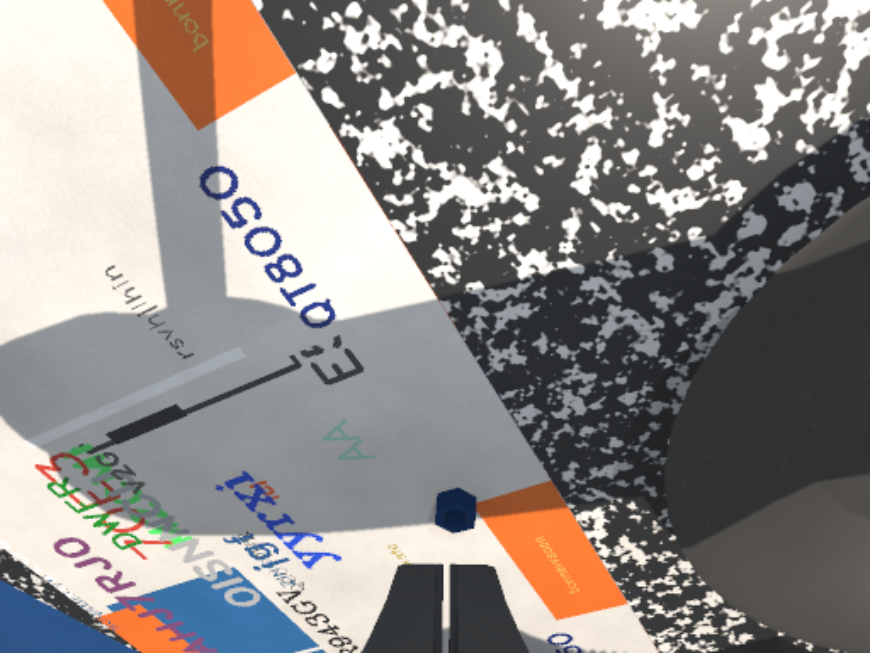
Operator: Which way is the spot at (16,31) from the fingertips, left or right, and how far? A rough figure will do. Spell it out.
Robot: nine centimetres to the left
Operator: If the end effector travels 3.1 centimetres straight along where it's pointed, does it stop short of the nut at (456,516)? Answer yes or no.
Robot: yes
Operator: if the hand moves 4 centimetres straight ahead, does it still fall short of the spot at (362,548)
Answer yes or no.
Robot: yes
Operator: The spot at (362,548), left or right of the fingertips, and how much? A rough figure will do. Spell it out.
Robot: three centimetres to the left
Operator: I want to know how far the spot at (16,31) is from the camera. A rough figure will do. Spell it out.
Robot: fifteen centimetres
